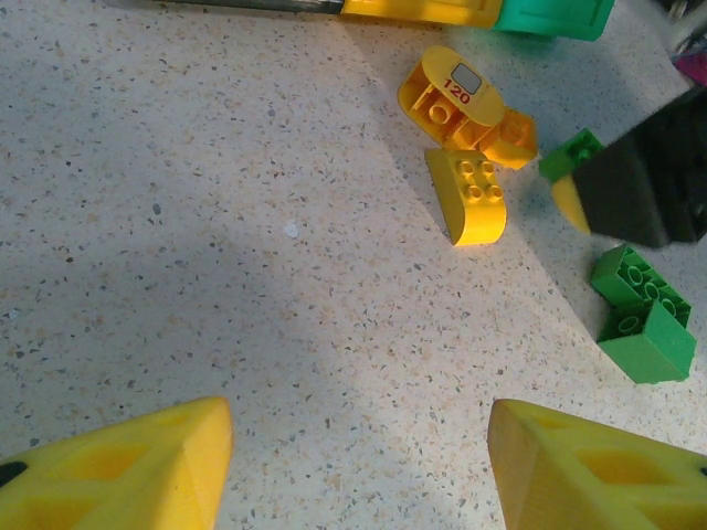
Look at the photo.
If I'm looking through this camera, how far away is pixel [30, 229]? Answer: 17.4 centimeters
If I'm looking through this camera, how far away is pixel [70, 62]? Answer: 20.5 centimeters
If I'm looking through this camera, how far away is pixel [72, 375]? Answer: 16.3 centimeters
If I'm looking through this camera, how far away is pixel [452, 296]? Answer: 24.3 centimeters
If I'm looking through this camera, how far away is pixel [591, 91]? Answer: 37.8 centimeters
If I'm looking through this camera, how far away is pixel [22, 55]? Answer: 19.8 centimeters
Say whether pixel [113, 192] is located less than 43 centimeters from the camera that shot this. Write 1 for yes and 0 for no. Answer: 1
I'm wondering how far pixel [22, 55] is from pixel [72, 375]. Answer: 15.1 centimeters
